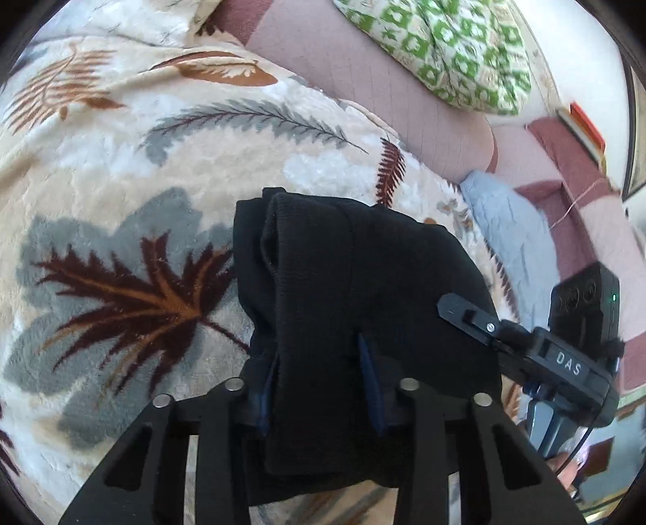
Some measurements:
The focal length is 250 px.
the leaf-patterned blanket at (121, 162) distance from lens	4in
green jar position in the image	no green jar visible
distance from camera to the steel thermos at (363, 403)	steel thermos not found
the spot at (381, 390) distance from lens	3in
